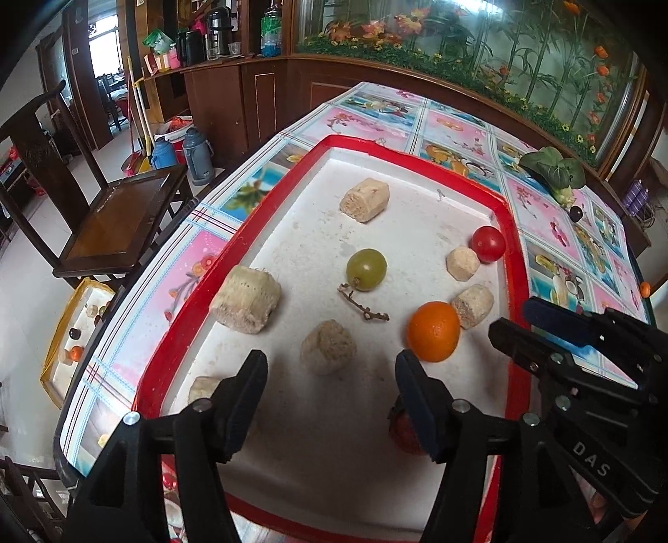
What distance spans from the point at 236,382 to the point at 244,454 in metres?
0.059

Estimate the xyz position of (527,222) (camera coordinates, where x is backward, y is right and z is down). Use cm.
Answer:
(-24.5, 24.8, -8.3)

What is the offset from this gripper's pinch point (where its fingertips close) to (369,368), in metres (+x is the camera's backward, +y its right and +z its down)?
(-0.011, 0.023, 0.012)

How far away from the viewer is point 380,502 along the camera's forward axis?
10.0 cm

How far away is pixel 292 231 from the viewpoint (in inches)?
7.53

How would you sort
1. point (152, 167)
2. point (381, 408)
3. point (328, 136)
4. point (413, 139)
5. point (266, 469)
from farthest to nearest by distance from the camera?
point (152, 167) → point (413, 139) → point (328, 136) → point (381, 408) → point (266, 469)

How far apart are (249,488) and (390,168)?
285mm

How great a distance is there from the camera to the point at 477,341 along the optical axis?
6.11 inches

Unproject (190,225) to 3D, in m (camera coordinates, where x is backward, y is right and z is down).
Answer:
(-0.176, -0.110, -0.049)

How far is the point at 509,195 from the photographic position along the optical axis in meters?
0.270

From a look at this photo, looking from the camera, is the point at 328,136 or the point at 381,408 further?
the point at 328,136

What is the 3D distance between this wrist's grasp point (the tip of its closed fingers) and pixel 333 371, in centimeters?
1.0

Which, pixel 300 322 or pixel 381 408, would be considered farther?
pixel 300 322

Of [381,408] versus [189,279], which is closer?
[381,408]

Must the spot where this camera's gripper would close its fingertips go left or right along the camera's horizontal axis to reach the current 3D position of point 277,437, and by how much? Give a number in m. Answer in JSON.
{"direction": "left", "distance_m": 0.028}

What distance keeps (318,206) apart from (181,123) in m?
1.645

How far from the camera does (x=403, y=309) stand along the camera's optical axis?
164 millimetres

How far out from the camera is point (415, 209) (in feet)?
0.719

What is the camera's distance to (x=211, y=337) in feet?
0.470

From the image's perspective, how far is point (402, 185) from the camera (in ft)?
0.780

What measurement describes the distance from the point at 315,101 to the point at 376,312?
134.4cm

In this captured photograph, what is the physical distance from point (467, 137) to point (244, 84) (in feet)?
3.809

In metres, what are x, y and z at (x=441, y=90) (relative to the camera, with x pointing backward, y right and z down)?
(-0.812, 0.493, -0.877)

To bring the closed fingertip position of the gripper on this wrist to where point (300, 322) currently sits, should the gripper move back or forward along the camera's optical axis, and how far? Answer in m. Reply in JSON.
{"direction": "forward", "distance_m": 0.023}

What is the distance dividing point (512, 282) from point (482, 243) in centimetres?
4.1

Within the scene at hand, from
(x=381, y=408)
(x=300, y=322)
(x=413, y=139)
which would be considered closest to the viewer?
(x=381, y=408)

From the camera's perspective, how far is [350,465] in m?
0.112
